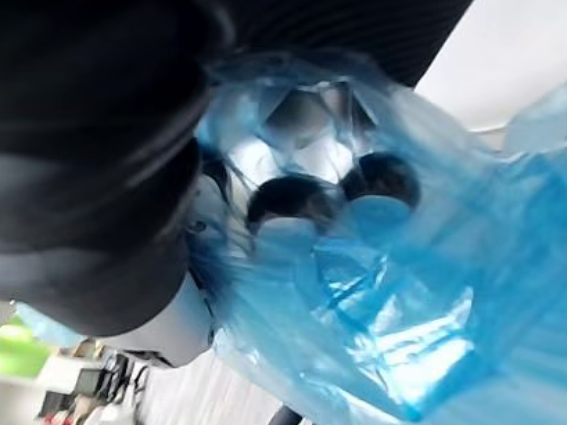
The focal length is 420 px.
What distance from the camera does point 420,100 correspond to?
9.9 cm

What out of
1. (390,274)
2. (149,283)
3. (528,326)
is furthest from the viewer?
(528,326)

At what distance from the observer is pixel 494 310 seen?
15.6 cm

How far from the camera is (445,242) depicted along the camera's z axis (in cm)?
10.3

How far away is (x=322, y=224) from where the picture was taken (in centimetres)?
9.0

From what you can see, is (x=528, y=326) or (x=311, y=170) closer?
(x=311, y=170)

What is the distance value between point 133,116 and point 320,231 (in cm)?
5.0

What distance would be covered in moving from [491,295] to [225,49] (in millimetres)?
135

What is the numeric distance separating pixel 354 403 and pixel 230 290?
0.137 ft

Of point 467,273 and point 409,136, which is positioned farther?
point 467,273

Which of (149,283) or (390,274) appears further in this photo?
(390,274)

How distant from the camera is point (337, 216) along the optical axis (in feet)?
0.296

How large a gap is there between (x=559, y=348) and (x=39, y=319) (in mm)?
168

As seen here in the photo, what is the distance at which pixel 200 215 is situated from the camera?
0.091m

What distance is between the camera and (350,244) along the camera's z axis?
93mm

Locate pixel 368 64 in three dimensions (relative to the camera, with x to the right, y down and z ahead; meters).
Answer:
(0.015, -0.026, 0.078)

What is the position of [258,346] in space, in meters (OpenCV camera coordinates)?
(-0.006, 0.034, 0.103)

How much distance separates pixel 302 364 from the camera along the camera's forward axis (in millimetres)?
102

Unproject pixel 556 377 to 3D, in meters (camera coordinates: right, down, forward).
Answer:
(0.073, 0.044, 0.118)

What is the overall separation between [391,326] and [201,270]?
48 mm

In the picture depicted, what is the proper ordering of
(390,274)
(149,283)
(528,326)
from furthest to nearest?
(528,326) > (390,274) > (149,283)

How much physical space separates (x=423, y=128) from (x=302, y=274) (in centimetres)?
4.5

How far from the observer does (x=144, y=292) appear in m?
0.076
